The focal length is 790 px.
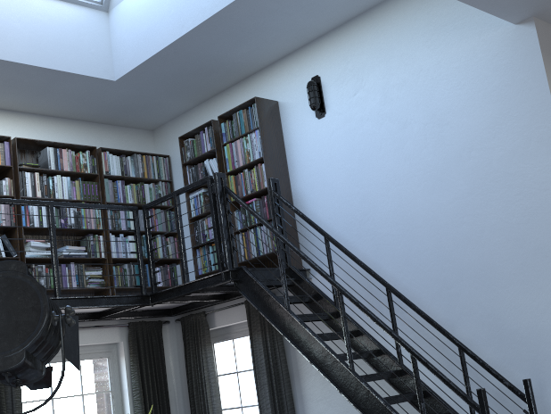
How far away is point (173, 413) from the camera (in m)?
8.16

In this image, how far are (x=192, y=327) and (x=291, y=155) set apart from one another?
2116 mm

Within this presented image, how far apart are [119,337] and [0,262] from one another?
5440mm

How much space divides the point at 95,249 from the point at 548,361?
4383 millimetres

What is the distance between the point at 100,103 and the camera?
26.0ft

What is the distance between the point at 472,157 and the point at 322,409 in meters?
2.58

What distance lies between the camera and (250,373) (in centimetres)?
777

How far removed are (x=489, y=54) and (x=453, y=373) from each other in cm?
240

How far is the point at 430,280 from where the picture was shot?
20.0ft

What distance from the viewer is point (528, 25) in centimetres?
562

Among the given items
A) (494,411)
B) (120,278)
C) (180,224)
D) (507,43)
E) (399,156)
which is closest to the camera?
(494,411)

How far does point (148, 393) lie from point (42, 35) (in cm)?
358

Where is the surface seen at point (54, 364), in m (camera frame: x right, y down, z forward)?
(-2.11, 1.50, 7.58)

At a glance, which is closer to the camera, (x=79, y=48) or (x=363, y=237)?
(x=363, y=237)

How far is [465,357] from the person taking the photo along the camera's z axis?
5844 mm

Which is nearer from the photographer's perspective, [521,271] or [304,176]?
[521,271]

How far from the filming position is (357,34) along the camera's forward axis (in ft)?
22.3

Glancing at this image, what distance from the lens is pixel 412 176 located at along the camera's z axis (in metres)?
6.29

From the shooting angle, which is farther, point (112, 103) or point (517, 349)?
point (112, 103)

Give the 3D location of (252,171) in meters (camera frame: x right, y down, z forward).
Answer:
(-0.21, -0.32, 7.27)

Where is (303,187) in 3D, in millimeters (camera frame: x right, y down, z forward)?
(255, -173, 7165)

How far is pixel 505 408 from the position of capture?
5272mm

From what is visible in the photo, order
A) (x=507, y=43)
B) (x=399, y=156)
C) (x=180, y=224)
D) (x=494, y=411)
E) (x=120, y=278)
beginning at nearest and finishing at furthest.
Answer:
1. (x=494, y=411)
2. (x=507, y=43)
3. (x=399, y=156)
4. (x=180, y=224)
5. (x=120, y=278)
